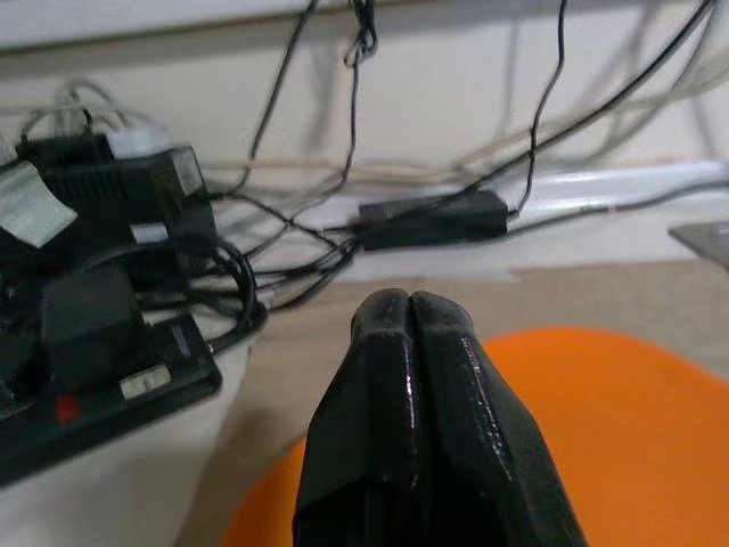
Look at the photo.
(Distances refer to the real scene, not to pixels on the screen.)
line length the point at [605, 201] to the point at [684, 237] - 84 mm.
range to the point at [71, 463] - 248 mm.
the point at [688, 206] z distance from camera - 445 mm.
distance the point at [121, 176] to the point at [688, 206] - 514 mm.
estimated depth of the point at [121, 176] - 364 mm.
